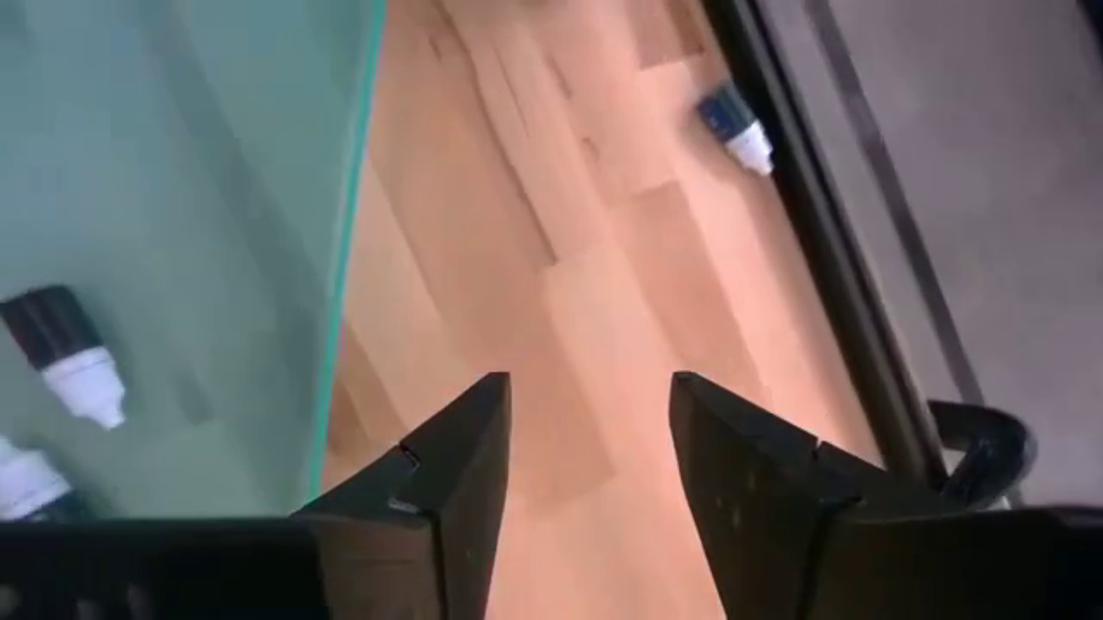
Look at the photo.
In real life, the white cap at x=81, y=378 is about 28 mm long.
